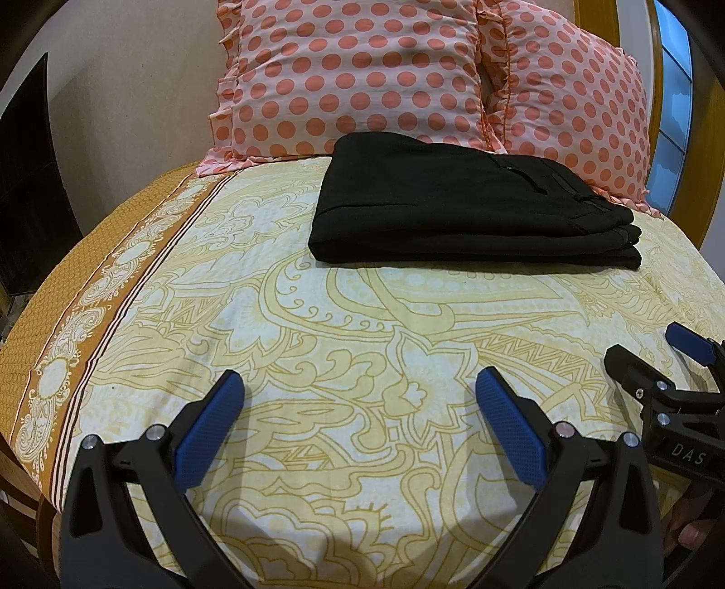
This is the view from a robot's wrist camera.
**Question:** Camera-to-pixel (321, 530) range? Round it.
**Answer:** roughly 0.07 meters

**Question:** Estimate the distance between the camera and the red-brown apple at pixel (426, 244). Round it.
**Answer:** This image doesn't seem to have a red-brown apple in it.

